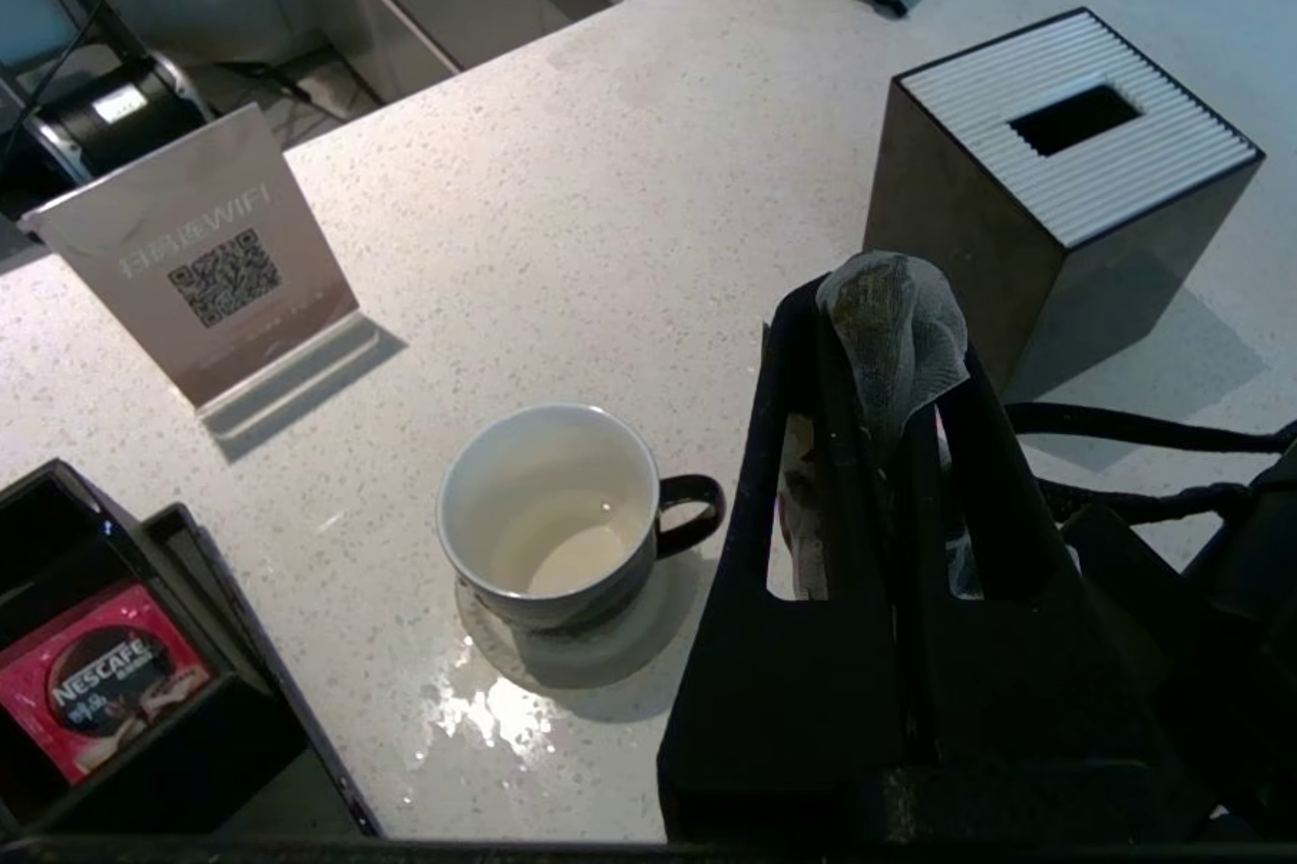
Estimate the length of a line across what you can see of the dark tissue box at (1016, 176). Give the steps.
True span: about 19.2 cm
Edges: (893, 77), (1168, 300)
Span in pixels = sqrt((1168 - 893)^2 + (300 - 77)^2) = 354 px
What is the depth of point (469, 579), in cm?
36.5
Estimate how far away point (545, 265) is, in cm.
57.1
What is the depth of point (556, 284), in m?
0.564
